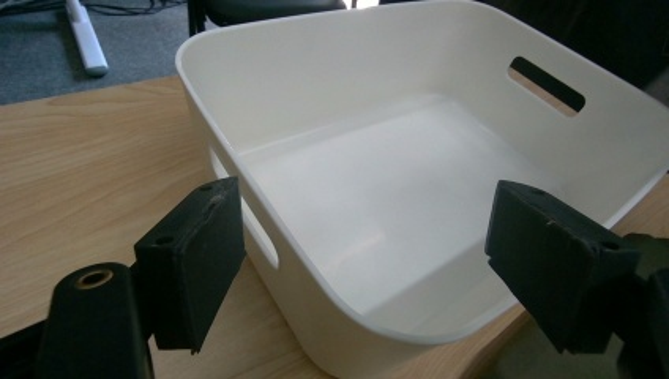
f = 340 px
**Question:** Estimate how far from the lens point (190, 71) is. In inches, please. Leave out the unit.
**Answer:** 7.3

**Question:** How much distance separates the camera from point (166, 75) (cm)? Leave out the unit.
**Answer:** 128.9

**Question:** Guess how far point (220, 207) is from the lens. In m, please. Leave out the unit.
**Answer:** 0.082

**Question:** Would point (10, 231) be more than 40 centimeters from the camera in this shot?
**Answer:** no

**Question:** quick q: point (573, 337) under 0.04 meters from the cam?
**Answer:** no

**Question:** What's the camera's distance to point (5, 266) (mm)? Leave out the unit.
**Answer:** 186

